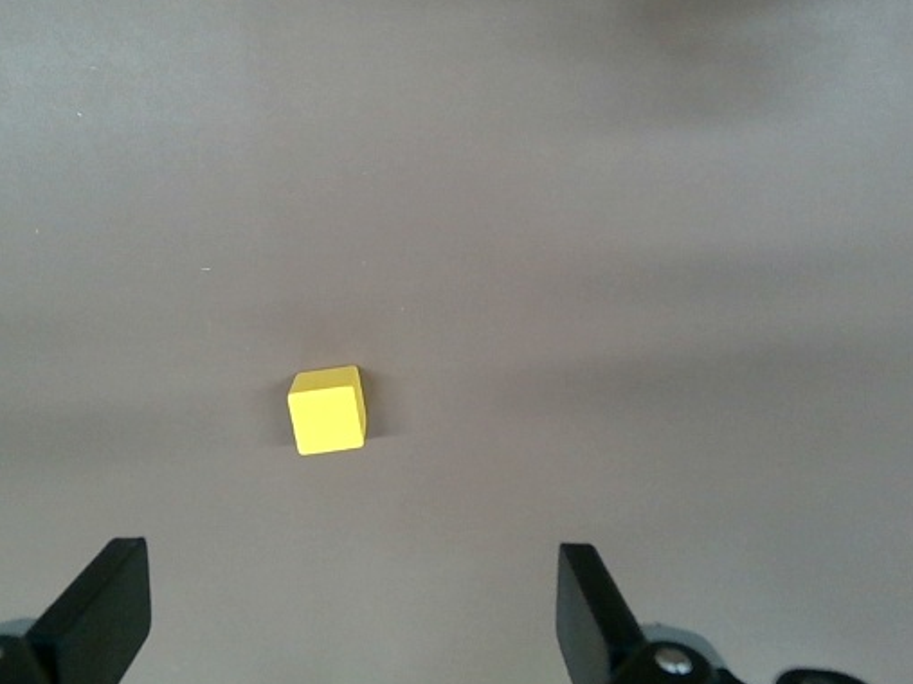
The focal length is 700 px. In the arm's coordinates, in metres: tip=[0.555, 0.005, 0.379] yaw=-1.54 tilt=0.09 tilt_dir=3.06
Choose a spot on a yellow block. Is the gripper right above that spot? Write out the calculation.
Yellow block: pixel (326, 404)
Spot straight below the gripper: (392, 281)
Gap right in the picture ≈ -0.046 m
Gap up in the picture ≈ -0.078 m
Picture right, in the arm's axes = (cos(yaw), sin(yaw)) = (cos(-1.54), sin(-1.54)) = (0.031, -1.000)
Picture up, in the arm's axes = (-sin(yaw), cos(yaw)) = (1.000, 0.031)
Move = gap right × picture right + gap up × picture up = -0.046 × (0.031, -1.000) + (-0.078) × (1.000, 0.031) = (-0.079, 0.044) m
New position = tip + move = (0.555, 0.005) + (-0.079, 0.044) = (0.476, 0.049) m
Distance to move = √((-0.079)² + 0.044²) = 0.090 m
Lined up (within 0.02 m)? 0.090 ≥ 0.02, so no
